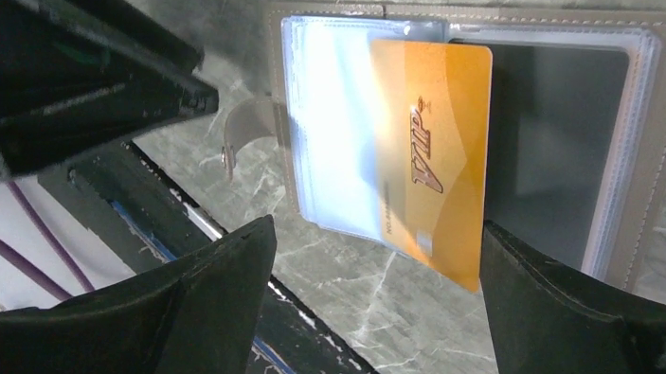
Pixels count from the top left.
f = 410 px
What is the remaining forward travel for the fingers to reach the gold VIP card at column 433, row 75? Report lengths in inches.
Something like 1.0 inches.

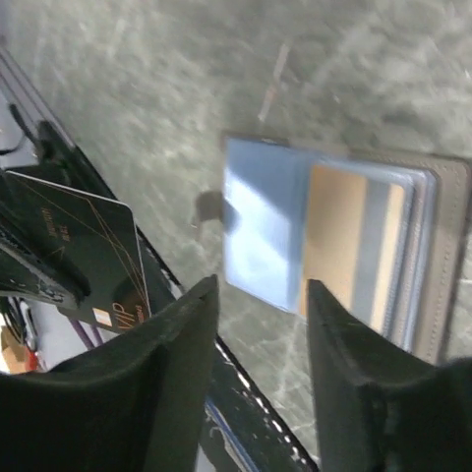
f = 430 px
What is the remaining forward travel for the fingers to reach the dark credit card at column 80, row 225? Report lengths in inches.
Something like 1.1 inches.

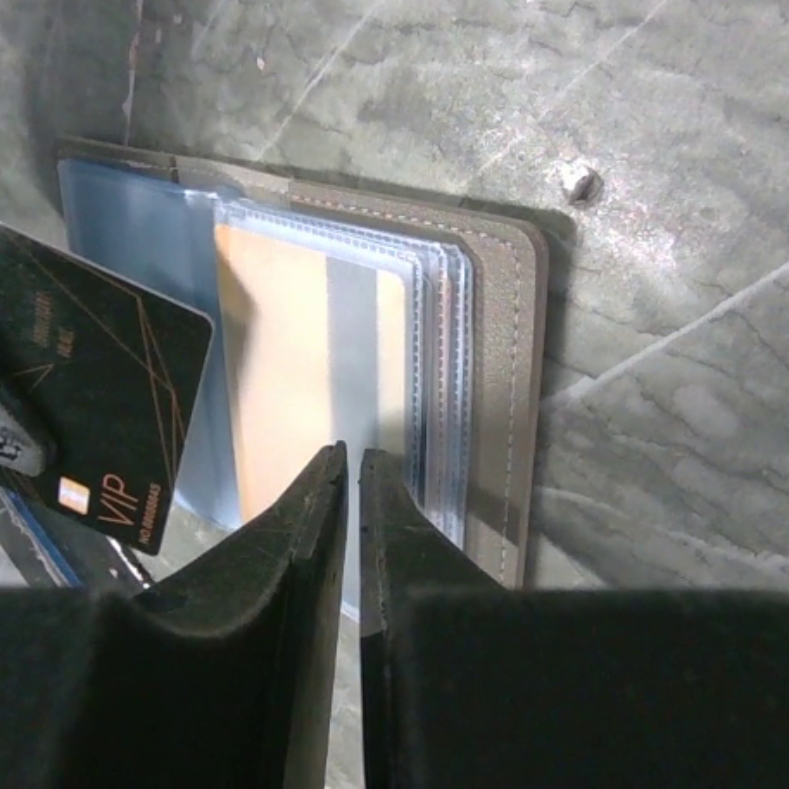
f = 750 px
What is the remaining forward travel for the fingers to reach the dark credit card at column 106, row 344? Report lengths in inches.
Something like 1.3 inches.

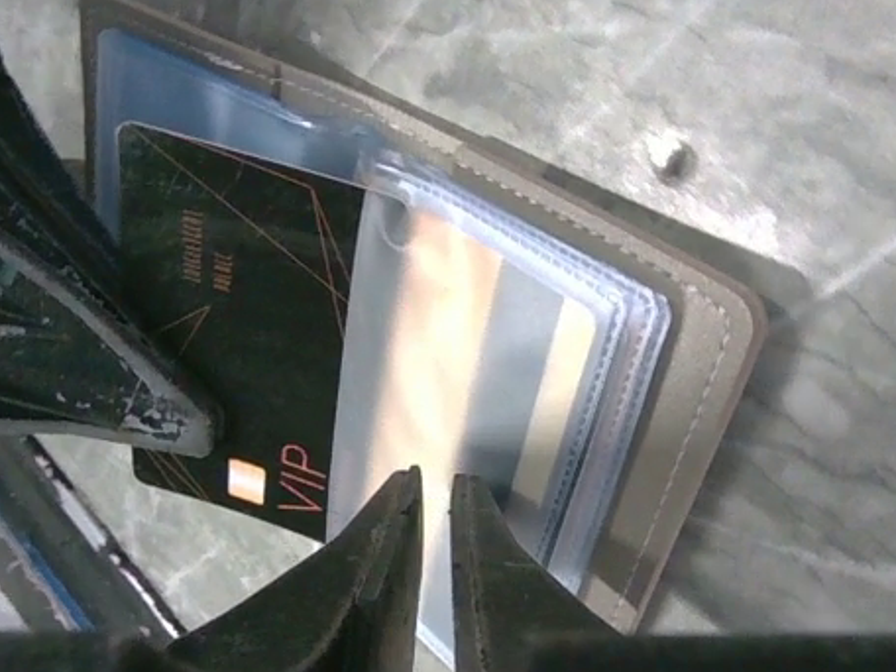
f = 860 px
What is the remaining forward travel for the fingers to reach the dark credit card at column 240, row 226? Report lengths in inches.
Something like 1.6 inches.

